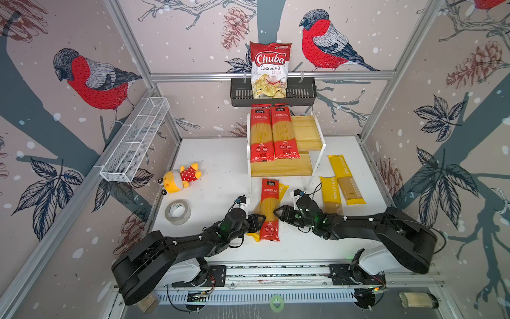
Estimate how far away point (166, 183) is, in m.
0.944
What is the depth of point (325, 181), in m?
1.009
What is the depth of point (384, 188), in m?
1.053
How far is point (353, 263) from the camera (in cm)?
65.7
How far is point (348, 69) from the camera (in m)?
0.954
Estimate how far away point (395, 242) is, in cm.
44.1
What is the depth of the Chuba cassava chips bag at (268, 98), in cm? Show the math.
Edges: (253, 98), (284, 98)
Actual span ≈ 14.7 cm
Apparent span = 284 - 253 = 31 px
Focal length ≈ 190 px
Distance from the camera = focal length × actual span / apparent span = 190 × 14.7 / 31 = 90.1 cm
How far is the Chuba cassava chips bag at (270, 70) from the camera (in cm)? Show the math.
Edges: (251, 70), (288, 70)
Actual span ≈ 16.7 cm
Apparent span = 288 - 251 = 37 px
Distance from the camera = focal length × actual span / apparent span = 190 × 16.7 / 37 = 85.8 cm
